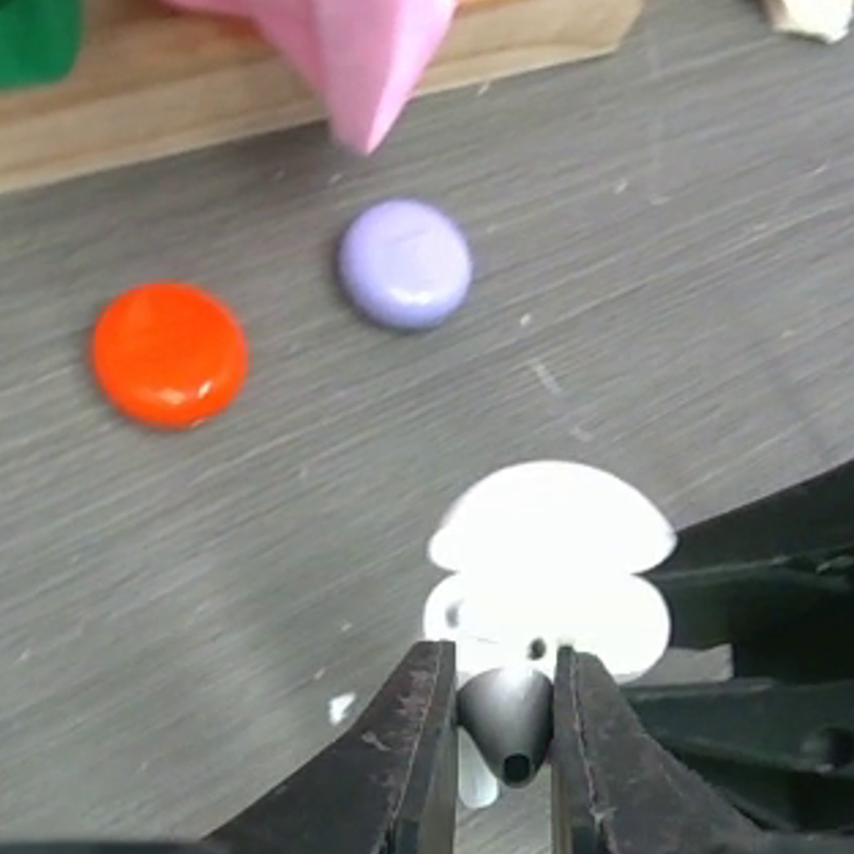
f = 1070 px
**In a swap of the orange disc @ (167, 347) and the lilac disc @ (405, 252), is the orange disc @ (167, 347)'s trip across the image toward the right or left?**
Right

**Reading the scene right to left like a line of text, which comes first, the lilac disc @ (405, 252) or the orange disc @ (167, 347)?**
The lilac disc

